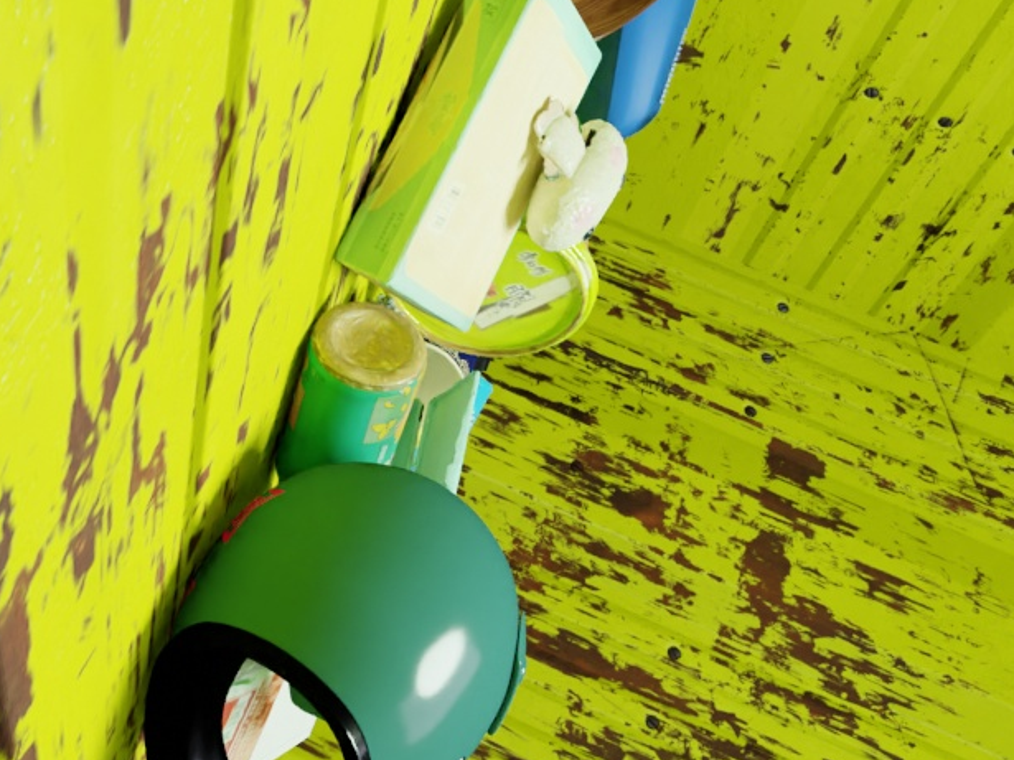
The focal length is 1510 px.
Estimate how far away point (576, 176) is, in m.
0.878
